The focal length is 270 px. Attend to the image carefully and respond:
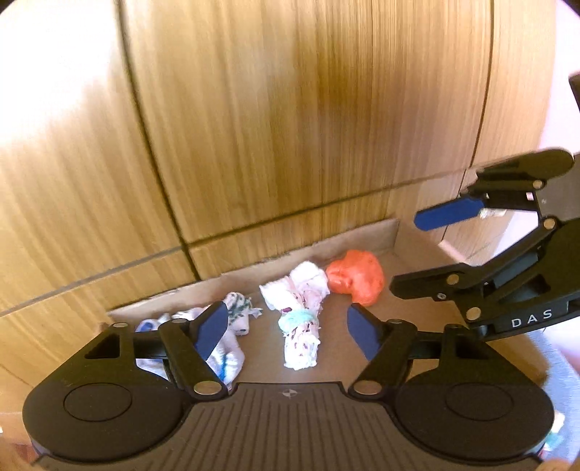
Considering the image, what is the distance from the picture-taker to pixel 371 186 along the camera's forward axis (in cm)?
25.6

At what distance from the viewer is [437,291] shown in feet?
0.450

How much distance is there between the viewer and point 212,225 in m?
0.214

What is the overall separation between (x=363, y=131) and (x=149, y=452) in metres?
0.238

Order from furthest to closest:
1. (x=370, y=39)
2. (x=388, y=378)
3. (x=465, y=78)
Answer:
(x=465, y=78) > (x=370, y=39) > (x=388, y=378)

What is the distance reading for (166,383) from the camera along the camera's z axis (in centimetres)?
6.0

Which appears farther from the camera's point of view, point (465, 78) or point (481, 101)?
point (481, 101)

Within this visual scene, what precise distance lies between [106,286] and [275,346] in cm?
16.4

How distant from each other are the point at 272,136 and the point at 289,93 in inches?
1.36

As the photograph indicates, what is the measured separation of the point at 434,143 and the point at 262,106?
0.192 meters

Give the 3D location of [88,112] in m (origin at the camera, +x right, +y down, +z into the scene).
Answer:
(-0.124, -0.083, 0.118)

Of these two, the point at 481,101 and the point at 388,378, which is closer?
the point at 388,378

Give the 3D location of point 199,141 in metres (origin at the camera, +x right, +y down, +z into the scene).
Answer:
(-0.061, -0.071, 0.166)

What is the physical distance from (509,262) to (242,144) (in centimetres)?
18.0

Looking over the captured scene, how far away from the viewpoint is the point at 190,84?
0.138m

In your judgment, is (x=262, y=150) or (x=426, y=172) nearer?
(x=262, y=150)

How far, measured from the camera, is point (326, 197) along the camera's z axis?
242 millimetres

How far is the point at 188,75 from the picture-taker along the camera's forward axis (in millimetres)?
134

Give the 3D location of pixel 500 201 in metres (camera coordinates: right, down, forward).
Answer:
(0.140, -0.030, 0.141)

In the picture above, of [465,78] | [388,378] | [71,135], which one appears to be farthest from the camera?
[465,78]

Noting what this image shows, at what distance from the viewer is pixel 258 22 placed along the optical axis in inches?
4.94

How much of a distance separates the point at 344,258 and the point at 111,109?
0.751 feet

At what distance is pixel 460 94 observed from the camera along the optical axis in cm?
21.6
